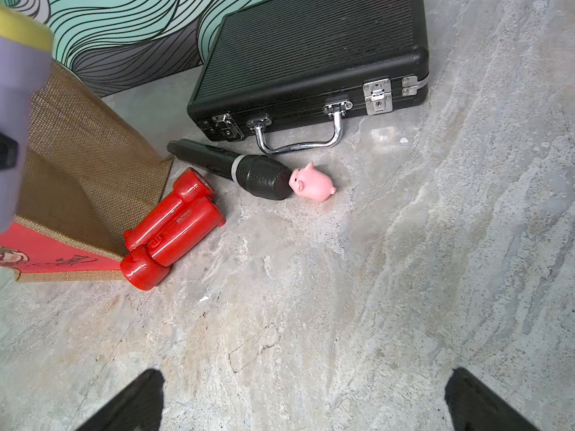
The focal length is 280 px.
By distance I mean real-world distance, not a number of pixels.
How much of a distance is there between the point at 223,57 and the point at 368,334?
1.270ft

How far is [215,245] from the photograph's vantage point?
0.348 m

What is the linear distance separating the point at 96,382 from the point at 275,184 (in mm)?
287

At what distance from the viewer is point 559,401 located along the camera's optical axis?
0.577ft

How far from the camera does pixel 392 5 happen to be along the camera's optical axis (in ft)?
1.072

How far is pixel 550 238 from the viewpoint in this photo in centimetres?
21.9

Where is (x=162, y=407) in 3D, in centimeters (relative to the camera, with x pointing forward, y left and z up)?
(9.9, 4.3, -6.3)

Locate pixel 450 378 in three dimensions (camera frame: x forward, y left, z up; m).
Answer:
(0.200, -0.119, -0.111)

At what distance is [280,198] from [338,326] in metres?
0.141

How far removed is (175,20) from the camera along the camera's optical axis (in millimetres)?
546

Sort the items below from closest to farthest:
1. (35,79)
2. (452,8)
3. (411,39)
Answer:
(35,79)
(411,39)
(452,8)

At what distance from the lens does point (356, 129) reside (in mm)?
345

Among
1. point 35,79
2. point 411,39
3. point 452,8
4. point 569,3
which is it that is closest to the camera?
point 35,79

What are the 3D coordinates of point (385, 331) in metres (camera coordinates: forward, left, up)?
(0.234, -0.083, -0.091)

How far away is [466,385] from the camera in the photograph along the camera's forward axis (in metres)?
0.084

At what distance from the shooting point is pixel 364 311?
247 millimetres

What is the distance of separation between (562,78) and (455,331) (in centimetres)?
26.3

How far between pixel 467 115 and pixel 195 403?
0.383 m

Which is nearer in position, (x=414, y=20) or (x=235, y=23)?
(x=414, y=20)

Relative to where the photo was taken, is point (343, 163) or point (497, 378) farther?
point (343, 163)

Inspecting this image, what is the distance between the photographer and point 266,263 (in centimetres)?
30.9

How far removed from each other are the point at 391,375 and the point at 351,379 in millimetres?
31

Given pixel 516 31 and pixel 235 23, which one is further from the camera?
pixel 235 23
